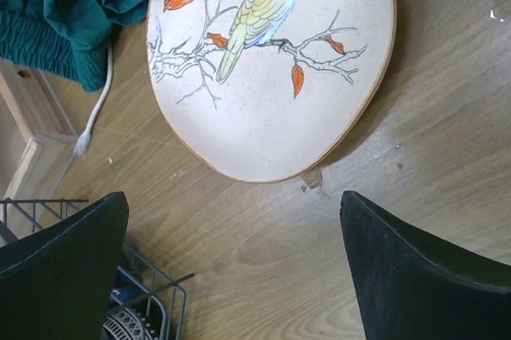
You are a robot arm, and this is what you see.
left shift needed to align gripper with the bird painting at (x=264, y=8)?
no
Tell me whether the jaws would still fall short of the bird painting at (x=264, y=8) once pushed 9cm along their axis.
yes
